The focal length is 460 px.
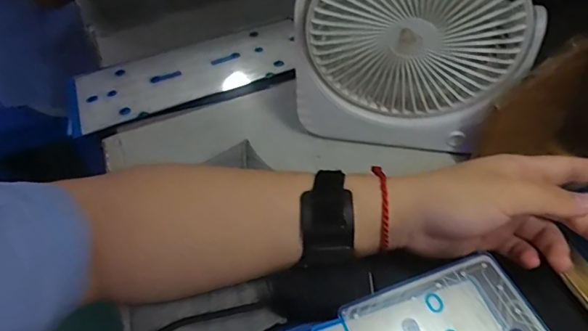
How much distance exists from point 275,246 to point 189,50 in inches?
13.65

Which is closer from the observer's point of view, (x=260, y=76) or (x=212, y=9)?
(x=260, y=76)

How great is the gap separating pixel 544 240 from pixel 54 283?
0.328 m

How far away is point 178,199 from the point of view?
325 mm

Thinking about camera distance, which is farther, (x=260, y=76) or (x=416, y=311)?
(x=260, y=76)

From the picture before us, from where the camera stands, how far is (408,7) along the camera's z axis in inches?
13.49

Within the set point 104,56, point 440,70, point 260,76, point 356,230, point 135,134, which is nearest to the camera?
point 356,230

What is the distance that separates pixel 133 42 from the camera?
63.1cm

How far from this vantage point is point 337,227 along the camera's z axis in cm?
31.7

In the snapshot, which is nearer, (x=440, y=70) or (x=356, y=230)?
(x=356, y=230)

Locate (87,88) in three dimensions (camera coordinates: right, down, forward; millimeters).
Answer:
(-244, -91, 543)

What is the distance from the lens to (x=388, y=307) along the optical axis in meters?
0.285

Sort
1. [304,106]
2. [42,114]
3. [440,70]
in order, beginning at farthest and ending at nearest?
[42,114], [304,106], [440,70]

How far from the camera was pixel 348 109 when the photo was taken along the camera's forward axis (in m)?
0.431

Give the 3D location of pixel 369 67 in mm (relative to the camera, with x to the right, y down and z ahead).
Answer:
(65, -85, 396)

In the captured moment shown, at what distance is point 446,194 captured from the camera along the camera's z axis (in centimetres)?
31.0

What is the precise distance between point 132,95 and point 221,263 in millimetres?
273

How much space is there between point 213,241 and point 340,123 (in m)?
0.180

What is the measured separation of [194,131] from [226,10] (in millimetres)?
282

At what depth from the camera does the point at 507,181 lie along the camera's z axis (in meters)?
0.299

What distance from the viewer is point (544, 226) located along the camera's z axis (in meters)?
0.338

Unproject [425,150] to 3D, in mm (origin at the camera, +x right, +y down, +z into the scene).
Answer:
(127, -14, 442)

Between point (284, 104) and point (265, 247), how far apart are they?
0.204m
